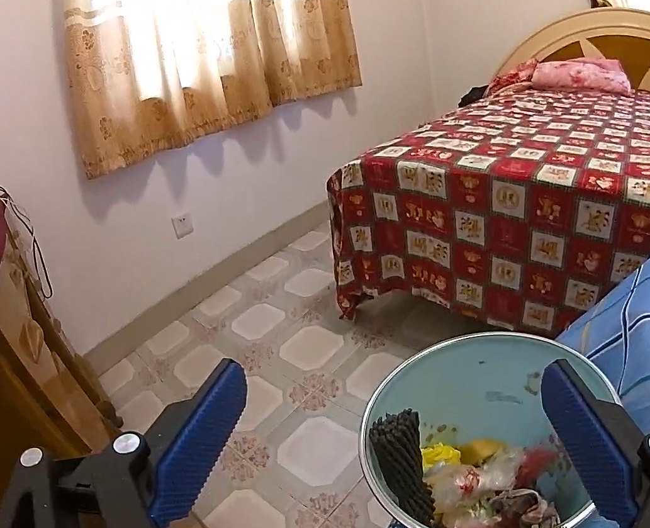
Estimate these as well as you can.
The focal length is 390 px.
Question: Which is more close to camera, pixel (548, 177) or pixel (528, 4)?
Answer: Pixel (548, 177).

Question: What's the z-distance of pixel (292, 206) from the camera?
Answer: 2.02 m.

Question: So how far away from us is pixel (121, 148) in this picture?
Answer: 1.25 m.

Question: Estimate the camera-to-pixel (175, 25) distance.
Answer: 1.24 m.

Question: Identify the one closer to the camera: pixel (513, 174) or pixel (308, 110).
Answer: Pixel (513, 174).

